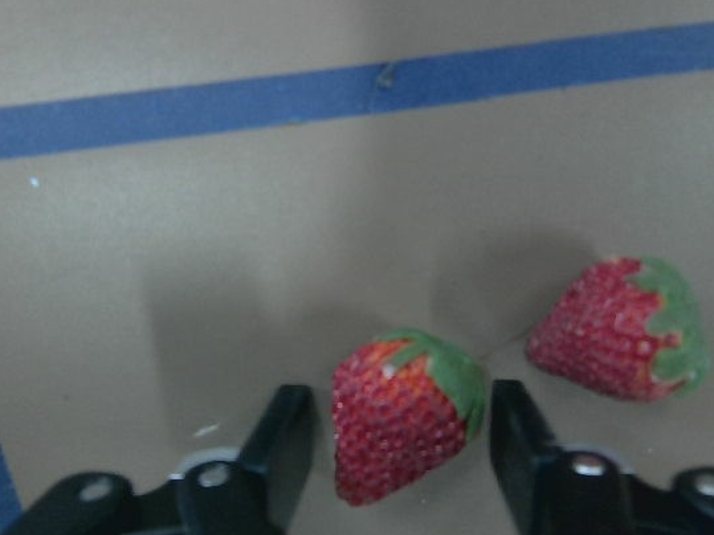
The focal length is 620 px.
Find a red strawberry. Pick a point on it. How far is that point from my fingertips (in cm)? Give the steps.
Where the fingertips would meet: pixel (399, 416), depth ≈ 15.9 cm
Red strawberry: pixel (623, 334), depth ≈ 12.5 cm
Forward = object depth - fingertip depth = 12.5 - 15.9 = -3.4 cm
Right of the fingertips ≈ 4.3 cm
Down from the fingertips ≈ -2.5 cm
Straight-line distance = √(forward² + right² + down²) = √((-3.4)² + 4.3² + (-2.5)²) = 6.0 cm
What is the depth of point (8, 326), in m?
0.133
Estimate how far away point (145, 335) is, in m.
0.138
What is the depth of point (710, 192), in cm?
14.5
